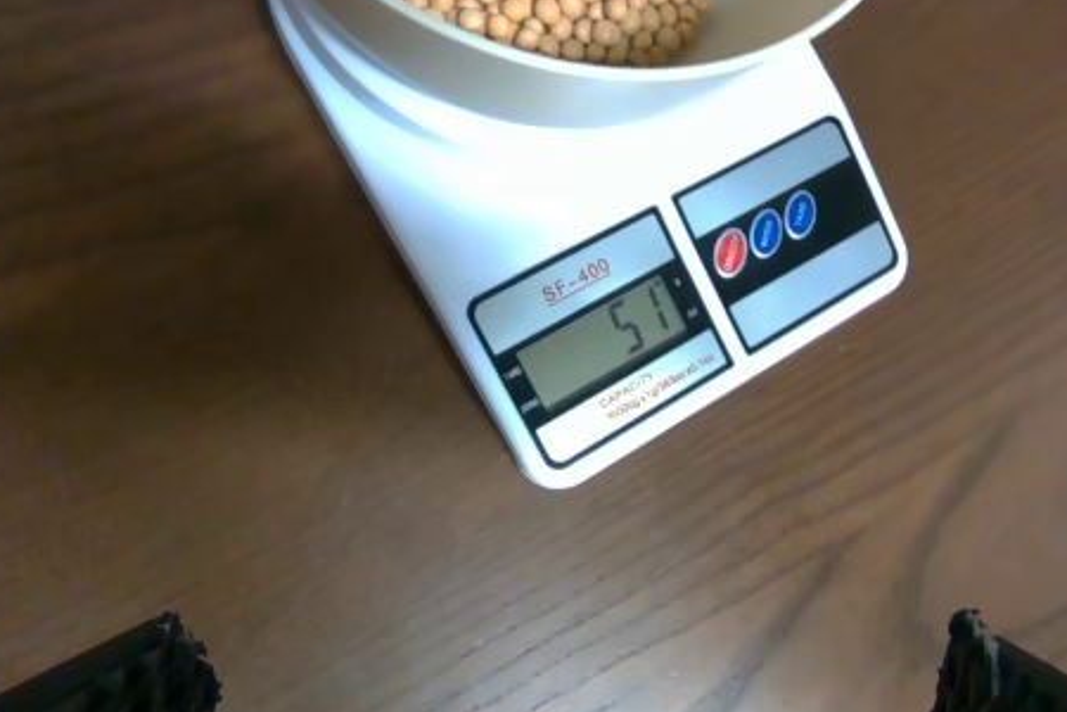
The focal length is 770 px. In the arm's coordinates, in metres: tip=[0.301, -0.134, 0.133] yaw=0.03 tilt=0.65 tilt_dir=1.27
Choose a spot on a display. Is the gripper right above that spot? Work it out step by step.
Display: at (634, 321)
Where the gripper would land: (465, 583)
Gap right in the image ≈ 0.046 m
Gap up in the image ≈ 0.078 m
Image right, in the arm's axes = (cos(yaw), sin(yaw)) = (cos(0.03), sin(0.03)) = (1.000, 0.030)
Image up, in the arm's axes = (-sin(yaw), cos(yaw)) = (-0.030, 1.000)
Move = gap right × image right + gap up × image up = 0.046 × (1.000, 0.030) + 0.078 × (-0.030, 1.000) = (0.044, 0.079) m
Target = tip + move = (0.301, -0.134) + (0.044, 0.079) = (0.345, -0.055) m
Distance to move = √(0.044² + 0.079²) = 0.090 m
Lined up (within 0.02 m)? 0.090 ≥ 0.02, so no
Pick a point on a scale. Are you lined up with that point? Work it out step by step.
Scale: at (639, 255)
Where the gripper would land: (465, 583)
Gap right in the image ≈ 0.047 m
Gap up in the image ≈ 0.098 m
Image right, in the arm's axes = (cos(yaw), sin(yaw)) = (cos(0.03), sin(0.03)) = (1.000, 0.030)
Image up, in the arm's axes = (-sin(yaw), cos(yaw)) = (-0.030, 1.000)
Move = gap right × image right + gap up × image up = 0.047 × (1.000, 0.030) + 0.098 × (-0.030, 1.000) = (0.044, 0.099) m
Target = tip + move = (0.301, -0.134) + (0.044, 0.099) = (0.345, -0.035) m
Distance to move = √(0.044² + 0.099²) = 0.108 m
Lined up (within 0.02 m)? 0.108 ≥ 0.02, so no
